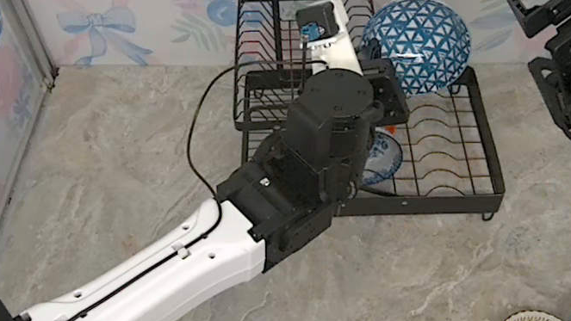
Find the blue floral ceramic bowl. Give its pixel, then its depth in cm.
(383, 157), 105.2 cm
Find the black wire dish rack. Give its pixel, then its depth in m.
(449, 163), 1.086 m
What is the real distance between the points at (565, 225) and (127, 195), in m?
0.71
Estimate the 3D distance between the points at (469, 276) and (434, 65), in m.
0.39
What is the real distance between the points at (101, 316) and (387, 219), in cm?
62.8
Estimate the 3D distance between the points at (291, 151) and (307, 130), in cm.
4.7
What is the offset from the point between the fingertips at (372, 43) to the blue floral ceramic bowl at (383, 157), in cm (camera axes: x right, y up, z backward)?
4.8, -13.8, -34.2
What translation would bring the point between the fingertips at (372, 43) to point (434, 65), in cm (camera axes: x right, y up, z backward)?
7.0, -2.4, -0.6
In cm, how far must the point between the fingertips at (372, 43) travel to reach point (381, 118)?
10.4
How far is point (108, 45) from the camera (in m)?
1.22
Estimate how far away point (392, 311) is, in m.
0.93
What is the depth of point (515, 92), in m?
1.20
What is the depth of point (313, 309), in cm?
93.0
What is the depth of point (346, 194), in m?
0.58
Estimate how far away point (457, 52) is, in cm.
69.4
